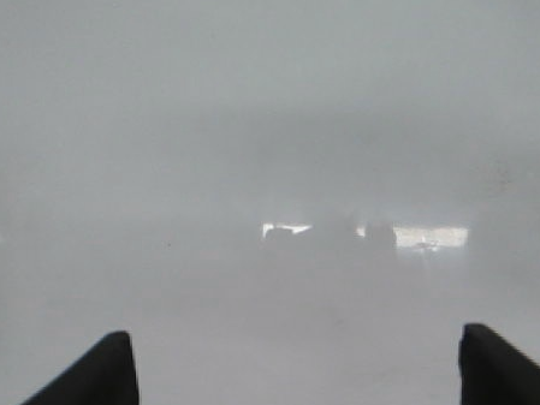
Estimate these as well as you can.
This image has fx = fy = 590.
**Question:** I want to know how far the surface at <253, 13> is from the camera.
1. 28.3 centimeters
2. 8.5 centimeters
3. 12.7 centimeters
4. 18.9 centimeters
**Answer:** 1.

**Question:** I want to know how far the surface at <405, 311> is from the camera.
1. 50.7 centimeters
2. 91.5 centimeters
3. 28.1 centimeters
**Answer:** 3.

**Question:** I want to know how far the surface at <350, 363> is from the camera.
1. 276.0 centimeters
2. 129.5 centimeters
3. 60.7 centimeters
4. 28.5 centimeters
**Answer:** 4.

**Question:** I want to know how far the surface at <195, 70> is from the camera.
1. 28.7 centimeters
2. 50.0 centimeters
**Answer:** 1.

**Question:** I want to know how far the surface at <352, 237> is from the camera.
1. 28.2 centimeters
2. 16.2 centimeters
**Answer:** 1.

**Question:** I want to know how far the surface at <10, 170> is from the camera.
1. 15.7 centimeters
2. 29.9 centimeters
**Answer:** 2.

